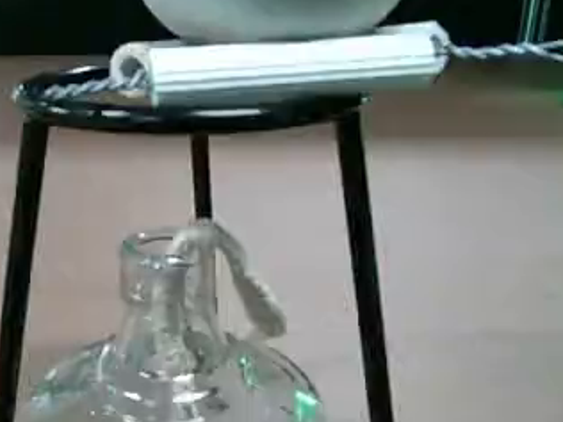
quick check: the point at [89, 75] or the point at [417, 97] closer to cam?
point at [89, 75]
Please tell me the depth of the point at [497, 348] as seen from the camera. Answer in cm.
30.8
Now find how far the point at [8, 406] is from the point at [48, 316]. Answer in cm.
16.7
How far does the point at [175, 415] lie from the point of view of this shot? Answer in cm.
15.8
